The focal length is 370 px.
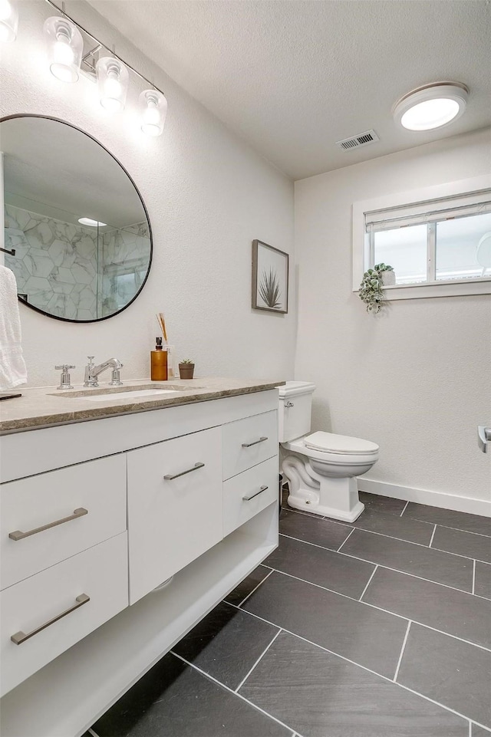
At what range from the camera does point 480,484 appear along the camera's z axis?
231 centimetres

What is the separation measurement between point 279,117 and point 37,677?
8.87 ft

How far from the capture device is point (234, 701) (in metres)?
1.05

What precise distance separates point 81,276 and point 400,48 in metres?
1.76

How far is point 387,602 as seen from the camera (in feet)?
4.85

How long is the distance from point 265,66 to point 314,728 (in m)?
2.55

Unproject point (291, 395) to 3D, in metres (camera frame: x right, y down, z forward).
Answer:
(0.30, 0.18, 2.39)

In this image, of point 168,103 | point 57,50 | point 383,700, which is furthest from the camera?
point 168,103

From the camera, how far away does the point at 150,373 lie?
1.72m

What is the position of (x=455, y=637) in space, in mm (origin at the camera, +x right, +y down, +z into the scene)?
(742, 952, 1296)

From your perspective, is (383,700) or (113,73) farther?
(113,73)

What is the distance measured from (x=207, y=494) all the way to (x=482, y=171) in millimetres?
2519

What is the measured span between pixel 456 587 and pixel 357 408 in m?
1.34

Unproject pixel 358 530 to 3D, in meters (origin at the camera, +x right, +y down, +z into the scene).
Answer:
(0.65, 0.93, 2.09)

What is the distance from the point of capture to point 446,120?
2.11m

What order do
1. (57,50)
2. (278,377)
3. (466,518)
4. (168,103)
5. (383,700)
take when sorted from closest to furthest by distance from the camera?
(383,700) → (57,50) → (168,103) → (466,518) → (278,377)

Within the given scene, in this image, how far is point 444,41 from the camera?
1.64 meters

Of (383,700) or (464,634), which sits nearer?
(383,700)

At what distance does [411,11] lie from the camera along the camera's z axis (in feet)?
4.93

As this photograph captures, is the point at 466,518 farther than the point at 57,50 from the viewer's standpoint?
Yes

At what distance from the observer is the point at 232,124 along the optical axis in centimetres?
223

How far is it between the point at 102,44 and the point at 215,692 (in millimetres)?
2265

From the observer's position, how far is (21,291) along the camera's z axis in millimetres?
1272
